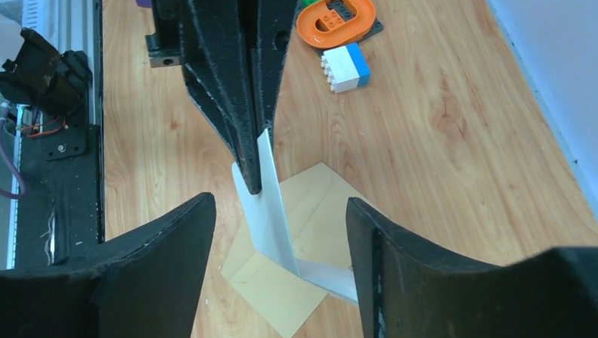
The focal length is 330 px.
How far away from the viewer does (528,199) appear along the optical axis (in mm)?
483

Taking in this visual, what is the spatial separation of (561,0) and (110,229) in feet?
2.450

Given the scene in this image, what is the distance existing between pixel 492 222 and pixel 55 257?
0.632 meters

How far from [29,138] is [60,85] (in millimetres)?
115

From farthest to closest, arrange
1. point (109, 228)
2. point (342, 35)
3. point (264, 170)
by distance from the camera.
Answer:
point (342, 35), point (109, 228), point (264, 170)

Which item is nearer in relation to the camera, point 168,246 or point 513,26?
point 168,246

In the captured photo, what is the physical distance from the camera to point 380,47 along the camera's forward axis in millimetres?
566

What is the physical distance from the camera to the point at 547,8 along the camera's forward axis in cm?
50.3

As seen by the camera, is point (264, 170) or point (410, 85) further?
point (410, 85)

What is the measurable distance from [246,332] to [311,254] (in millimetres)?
134

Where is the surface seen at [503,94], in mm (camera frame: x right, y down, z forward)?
(338, -122, 536)

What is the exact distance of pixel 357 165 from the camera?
0.500 m

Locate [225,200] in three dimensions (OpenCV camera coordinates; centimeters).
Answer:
(-11.0, 4.7, 48.4)

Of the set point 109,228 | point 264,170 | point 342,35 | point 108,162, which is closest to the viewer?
point 264,170

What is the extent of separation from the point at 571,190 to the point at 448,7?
14.48 inches

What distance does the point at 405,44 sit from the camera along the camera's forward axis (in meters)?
0.567

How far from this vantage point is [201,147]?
0.510 meters

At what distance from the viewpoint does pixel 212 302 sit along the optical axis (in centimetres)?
44.1

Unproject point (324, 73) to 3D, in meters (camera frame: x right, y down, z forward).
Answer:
(0.043, -0.162, 0.549)

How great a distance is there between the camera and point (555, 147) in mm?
507

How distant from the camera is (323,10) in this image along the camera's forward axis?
559 millimetres

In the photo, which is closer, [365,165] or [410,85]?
[365,165]

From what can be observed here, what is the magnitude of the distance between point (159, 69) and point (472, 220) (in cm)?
55.7
